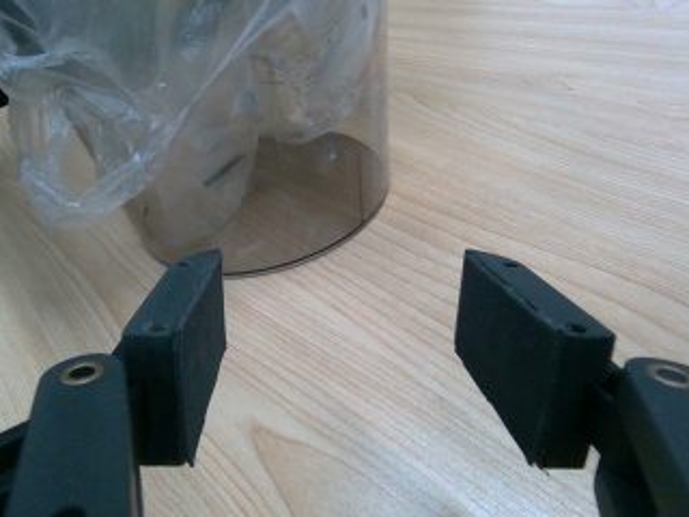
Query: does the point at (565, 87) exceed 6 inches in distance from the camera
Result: Yes.
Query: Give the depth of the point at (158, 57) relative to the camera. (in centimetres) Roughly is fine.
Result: Roughly 15 centimetres.
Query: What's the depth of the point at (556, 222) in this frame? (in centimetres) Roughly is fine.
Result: Roughly 21 centimetres.
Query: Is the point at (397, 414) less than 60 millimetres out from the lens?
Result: No.
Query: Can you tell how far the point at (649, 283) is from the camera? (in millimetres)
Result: Roughly 181 millimetres.
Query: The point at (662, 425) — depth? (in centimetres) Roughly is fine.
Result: Roughly 6 centimetres.
